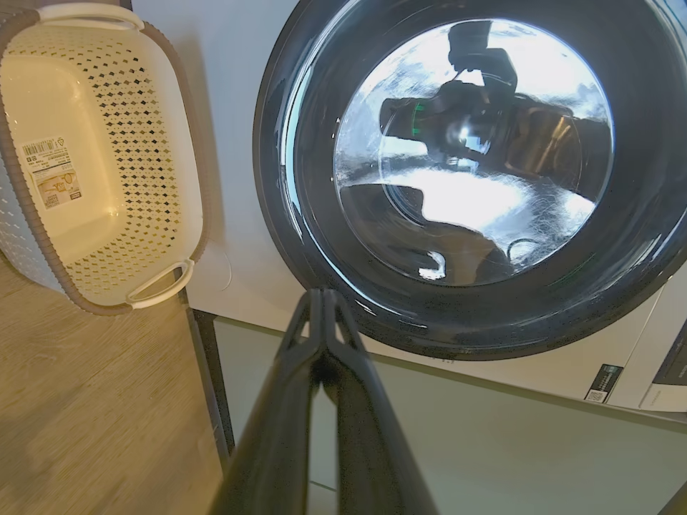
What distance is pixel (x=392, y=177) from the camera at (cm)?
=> 45.9
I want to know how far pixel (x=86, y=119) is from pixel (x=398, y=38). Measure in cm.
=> 41.5
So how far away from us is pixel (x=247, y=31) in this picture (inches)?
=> 16.4
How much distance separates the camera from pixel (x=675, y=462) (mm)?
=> 474
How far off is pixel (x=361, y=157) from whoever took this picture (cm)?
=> 45.8
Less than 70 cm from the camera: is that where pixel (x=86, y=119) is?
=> Yes
